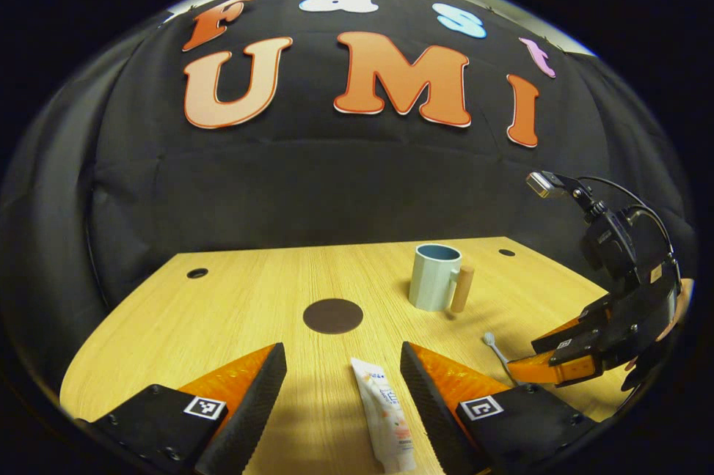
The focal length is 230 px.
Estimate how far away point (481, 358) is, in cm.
24.7
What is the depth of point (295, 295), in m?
0.412
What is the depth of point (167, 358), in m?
0.231
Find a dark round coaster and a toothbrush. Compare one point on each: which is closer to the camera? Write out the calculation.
Dark round coaster: pixel (332, 317), depth ≈ 34.9 cm
Toothbrush: pixel (489, 336), depth ≈ 27.6 cm
Compare the depths: 27.6 < 34.9
Answer: toothbrush
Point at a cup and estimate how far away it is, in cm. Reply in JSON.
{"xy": [440, 284], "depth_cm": 32.5}
